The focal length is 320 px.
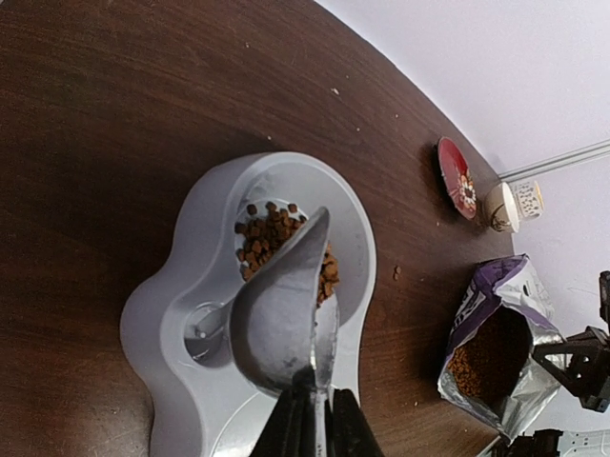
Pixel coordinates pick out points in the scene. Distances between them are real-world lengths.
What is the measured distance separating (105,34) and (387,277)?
36.8cm

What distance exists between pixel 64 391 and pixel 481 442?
2.166ft

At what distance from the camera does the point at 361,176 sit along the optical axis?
0.362 meters

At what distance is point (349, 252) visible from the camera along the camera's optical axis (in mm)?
268

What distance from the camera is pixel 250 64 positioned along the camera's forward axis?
0.930 feet

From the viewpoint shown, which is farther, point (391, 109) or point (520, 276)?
point (391, 109)

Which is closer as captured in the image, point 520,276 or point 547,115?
point 520,276

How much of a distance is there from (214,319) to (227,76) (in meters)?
0.213

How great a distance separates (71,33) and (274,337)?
0.268 m

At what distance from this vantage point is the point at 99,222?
0.563ft

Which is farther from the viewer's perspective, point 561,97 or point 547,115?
point 547,115

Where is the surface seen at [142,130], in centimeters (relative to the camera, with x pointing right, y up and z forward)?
(-12.3, 7.7, 20.1)

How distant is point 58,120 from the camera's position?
15.8cm

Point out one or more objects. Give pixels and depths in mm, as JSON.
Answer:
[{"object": "pet food", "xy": [262, 233], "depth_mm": 237}, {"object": "metal scoop", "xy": [276, 319], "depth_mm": 96}]

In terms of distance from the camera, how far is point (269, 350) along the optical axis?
0.306 feet

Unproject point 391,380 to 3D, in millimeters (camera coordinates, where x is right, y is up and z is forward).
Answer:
(86, -158, 325)

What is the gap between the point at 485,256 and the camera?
1.991ft

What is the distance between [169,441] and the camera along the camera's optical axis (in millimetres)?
151
